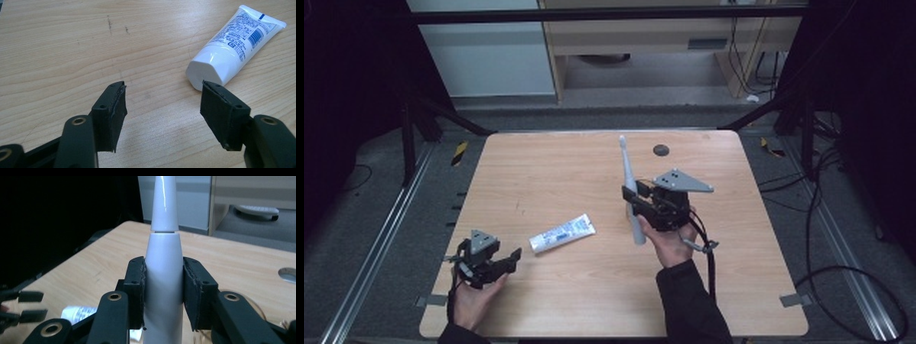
Operator: Is the toothbrush seen at (x=162, y=271) more in the foreground than the spot at pixel (x=55, y=224)? Answer yes or no.
Robot: Yes.
Operator: Say whether the spot at pixel (x=7, y=271) sits closer to the lens than the spot at pixel (x=116, y=275) does. Answer yes or no.
Robot: No.
Operator: What depth does the camera see the spot at pixel (x=270, y=231) at? A rough figure will do.
Robot: Approximately 1405 millimeters.
Operator: How far apart are the spot at pixel (x=7, y=271) and the toothbrush seen at (x=162, y=271) in real space, point to point? A rough figure will do.
Robot: Approximately 1207 millimeters.
Operator: How far into the scene is the spot at pixel (x=160, y=188), counting from the camera? A rough figure will do.
Robot: Approximately 91 millimeters.
Operator: The spot at pixel (x=30, y=211) further away than the spot at pixel (x=227, y=187)? Answer yes or no.
Robot: No.
Operator: Say how far the spot at pixel (x=55, y=224) is from the spot at pixel (x=270, y=231). A rough figure will do.
Robot: Approximately 1705 millimeters.
